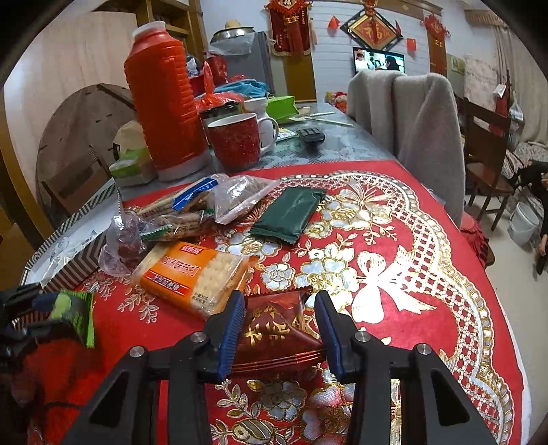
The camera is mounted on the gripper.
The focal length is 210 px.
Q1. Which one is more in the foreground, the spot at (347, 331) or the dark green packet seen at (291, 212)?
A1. the spot at (347, 331)

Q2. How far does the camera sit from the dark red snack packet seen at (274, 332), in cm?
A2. 10.5 cm

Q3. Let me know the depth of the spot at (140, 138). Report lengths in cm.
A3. 37.5 cm

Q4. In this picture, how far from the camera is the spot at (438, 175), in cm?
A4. 26.0 cm

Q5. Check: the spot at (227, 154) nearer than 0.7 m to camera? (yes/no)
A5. yes

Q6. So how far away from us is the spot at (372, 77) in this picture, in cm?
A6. 35.0 cm

